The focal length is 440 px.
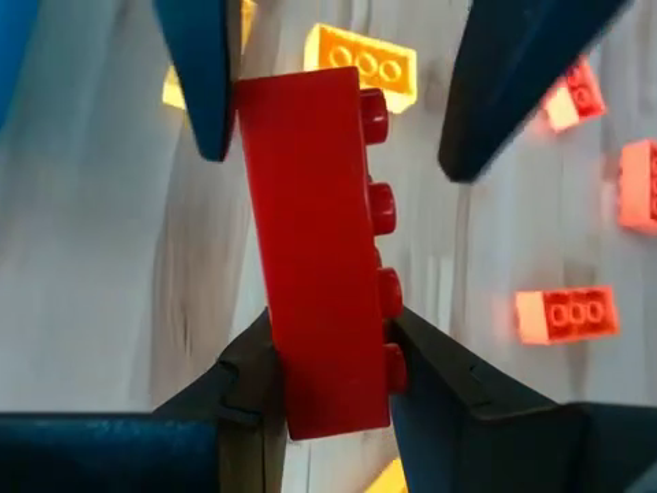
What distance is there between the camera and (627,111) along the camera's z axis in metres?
0.376

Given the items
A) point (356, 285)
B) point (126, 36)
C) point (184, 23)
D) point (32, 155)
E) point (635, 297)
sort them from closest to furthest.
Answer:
point (184, 23) → point (356, 285) → point (32, 155) → point (126, 36) → point (635, 297)

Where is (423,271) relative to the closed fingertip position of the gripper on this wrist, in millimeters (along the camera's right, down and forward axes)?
(55, -5, 163)

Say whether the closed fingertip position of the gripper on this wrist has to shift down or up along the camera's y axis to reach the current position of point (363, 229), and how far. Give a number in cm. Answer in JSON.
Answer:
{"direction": "up", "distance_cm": 2.3}

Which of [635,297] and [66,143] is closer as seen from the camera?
[66,143]

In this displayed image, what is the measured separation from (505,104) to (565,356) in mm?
291

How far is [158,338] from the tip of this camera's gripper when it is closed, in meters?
0.130

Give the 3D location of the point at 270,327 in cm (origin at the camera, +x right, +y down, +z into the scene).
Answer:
(-1.2, 1.6, 8.8)

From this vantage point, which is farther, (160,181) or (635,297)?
(635,297)

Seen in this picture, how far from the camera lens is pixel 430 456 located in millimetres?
72

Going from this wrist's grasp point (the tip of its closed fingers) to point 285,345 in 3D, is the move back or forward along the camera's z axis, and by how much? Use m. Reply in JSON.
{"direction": "back", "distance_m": 0.028}

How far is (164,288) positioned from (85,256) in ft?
0.128

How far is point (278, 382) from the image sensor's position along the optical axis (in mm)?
77

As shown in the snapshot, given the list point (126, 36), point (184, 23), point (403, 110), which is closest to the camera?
point (184, 23)

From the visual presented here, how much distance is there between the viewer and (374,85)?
0.827 feet

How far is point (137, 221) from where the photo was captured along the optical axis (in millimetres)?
210

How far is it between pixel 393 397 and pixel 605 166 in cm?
34.5

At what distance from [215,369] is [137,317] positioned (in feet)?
0.497

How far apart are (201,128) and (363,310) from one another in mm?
43

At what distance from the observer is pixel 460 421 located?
6.2 centimetres

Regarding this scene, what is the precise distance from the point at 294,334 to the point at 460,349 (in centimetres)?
3.0

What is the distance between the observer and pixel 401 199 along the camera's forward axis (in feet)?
0.900

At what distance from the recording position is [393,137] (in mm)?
279

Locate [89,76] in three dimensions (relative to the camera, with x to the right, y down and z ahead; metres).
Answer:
(-0.118, -0.084, 0.211)

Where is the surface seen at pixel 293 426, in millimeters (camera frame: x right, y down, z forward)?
(-7, 35, 84)

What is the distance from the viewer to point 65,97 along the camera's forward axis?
0.204 meters

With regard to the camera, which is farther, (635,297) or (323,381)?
(635,297)
